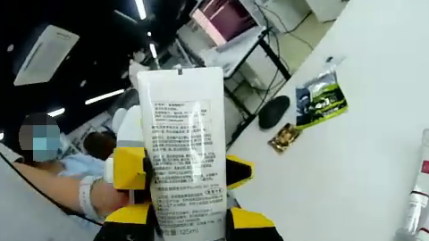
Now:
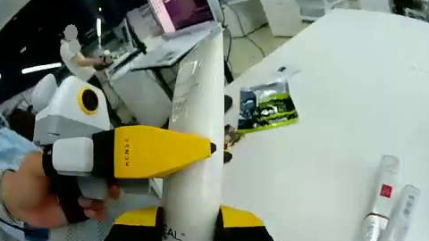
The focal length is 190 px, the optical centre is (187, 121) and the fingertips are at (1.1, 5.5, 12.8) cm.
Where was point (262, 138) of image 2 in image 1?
[316, 132]
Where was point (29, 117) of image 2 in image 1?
[107, 139]
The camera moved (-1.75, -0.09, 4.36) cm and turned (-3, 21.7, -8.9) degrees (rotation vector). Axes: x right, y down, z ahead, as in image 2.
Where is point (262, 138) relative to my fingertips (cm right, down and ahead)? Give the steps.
Same point in image 1: (316, 132)
Lens distortion: too large to triangulate
Depth ≈ 29.7 cm
Right of the camera ≈ 12.4 cm
Down from the camera ≈ 2.9 cm
Offset = (right, down, depth) - fingertips = (12.4, 2.9, 29.7) - (1.1, 5.5, 12.8) = (11.3, -2.6, 16.9) cm
Would closing now pinch that exact spot? no
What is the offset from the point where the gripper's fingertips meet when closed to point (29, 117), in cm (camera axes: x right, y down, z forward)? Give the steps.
Same point in image 1: (107, 139)
Lens distortion: too large to triangulate
Depth ≈ 14.4 cm
Right of the camera ≈ -16.1 cm
Down from the camera ≈ -0.4 cm
Offset = (right, down, depth) - fingertips = (-16.1, -0.4, 14.4) - (1.1, 5.5, 12.8) = (-17.2, -5.9, 1.6) cm
Would closing now pinch that exact spot? no
